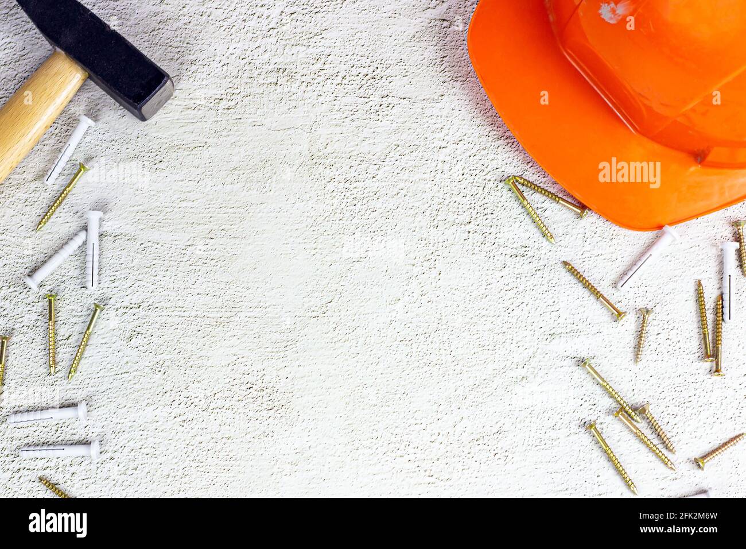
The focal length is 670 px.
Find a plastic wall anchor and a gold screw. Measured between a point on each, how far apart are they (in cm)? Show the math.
Plastic wall anchor: pixel (729, 279), depth ≈ 41.0 cm
Gold screw: pixel (704, 323), depth ≈ 41.1 cm
Offset in the image plane ≈ 3.0 cm
Depth offset = 41.1 − 41.0 = 0.1 cm
Total distance = √(offset in the image plane² + depth offset²) = √(3.0² + 0.1²) = 3.0 cm
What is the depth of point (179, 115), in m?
0.405
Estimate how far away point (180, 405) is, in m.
0.406
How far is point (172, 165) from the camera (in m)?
0.405
